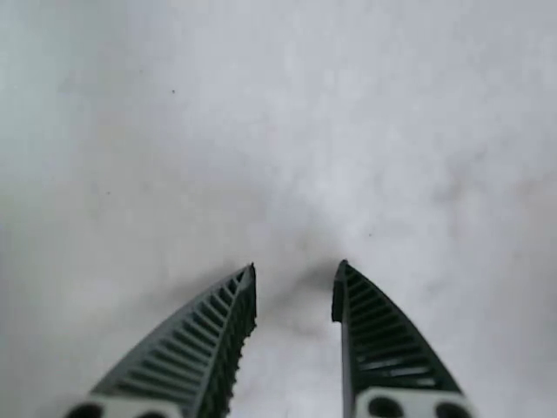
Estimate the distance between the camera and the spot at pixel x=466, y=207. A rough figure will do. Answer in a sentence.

It's roughly 12cm from the lens.

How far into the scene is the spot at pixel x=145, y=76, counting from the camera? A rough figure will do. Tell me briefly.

Estimated at 13cm.

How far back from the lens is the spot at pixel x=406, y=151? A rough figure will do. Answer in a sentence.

I'd estimate 13cm.

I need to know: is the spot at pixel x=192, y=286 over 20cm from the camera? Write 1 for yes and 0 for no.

0

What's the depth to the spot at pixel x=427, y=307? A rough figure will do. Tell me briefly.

13cm from the camera.

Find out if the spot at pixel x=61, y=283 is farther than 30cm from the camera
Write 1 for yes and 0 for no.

0

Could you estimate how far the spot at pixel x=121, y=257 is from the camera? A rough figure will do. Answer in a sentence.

Its depth is about 13cm.

